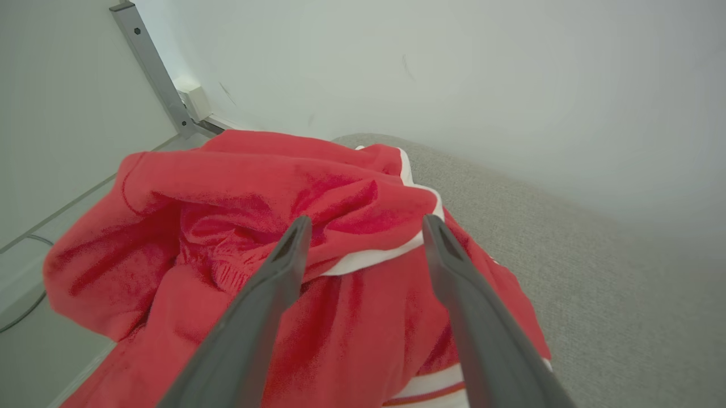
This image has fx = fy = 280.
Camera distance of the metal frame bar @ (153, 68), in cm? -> 62.3 cm
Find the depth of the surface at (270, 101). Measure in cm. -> 60.3 cm
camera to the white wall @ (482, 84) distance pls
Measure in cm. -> 38.9 cm
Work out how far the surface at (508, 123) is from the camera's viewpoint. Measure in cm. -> 40.7 cm
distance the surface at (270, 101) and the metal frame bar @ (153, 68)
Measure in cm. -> 30.3 cm
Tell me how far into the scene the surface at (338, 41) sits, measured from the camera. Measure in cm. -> 44.5 cm
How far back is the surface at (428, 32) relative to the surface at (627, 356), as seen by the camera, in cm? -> 19.3 cm
